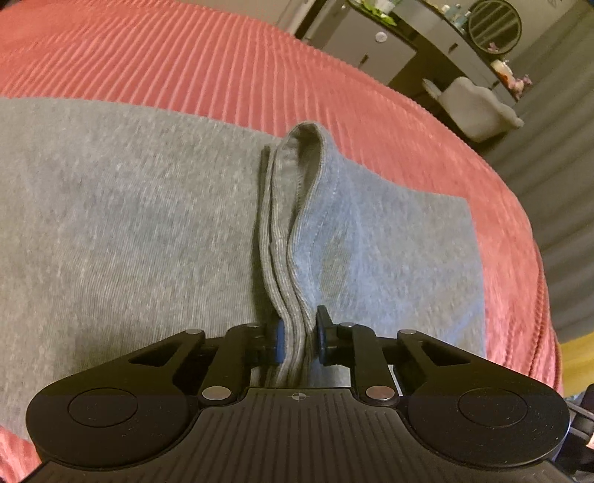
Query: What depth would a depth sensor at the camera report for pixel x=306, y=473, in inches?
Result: About 1.6 inches
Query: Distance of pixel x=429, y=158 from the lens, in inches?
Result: About 15.5 inches
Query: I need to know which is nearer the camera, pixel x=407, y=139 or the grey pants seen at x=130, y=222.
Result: The grey pants seen at x=130, y=222
